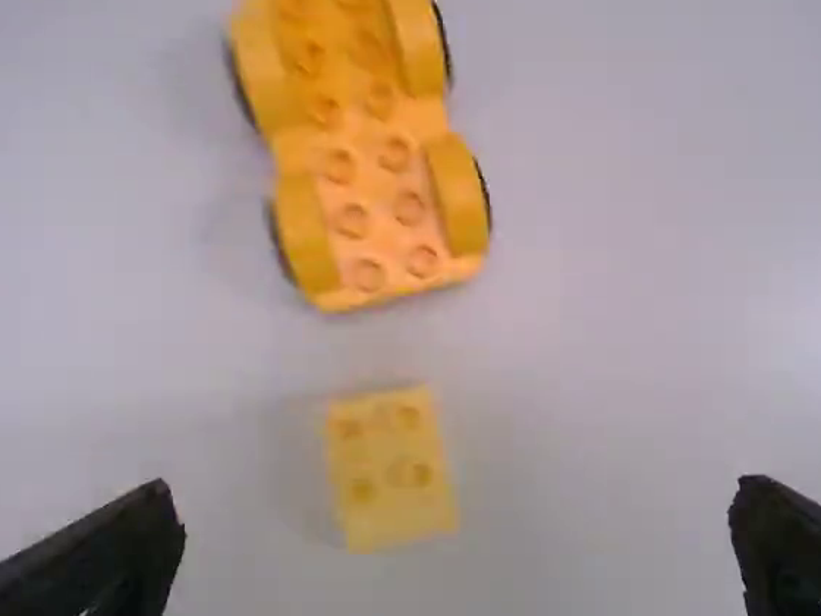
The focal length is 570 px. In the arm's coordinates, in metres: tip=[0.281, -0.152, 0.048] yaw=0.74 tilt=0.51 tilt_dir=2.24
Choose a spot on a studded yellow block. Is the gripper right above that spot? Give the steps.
Studded yellow block: at (389, 473)
Going straight down, the gripper lands at: (445, 425)
Offset right in the picture ≈ -0.017 m
Offset up in the picture ≈ -0.009 m
Picture right, in the arm's axes = (cos(yaw), sin(yaw)) = (cos(0.74), sin(0.74)) = (0.738, 0.674)
Picture up, in the arm's axes = (-sin(yaw), cos(yaw)) = (-0.674, 0.738)
Move = offset right × picture right + offset up × picture up = -0.017 × (0.738, 0.674) + (-0.009) × (-0.674, 0.738) = (-0.006, -0.018) m
Target = tip + move = (0.281, -0.152) + (-0.006, -0.018) = (0.275, -0.170) m
Length of the move = √((-0.006)² + (-0.018)²) = 0.019 m
Lined up (within 0.02 m)? 0.019 < 0.02, so yes
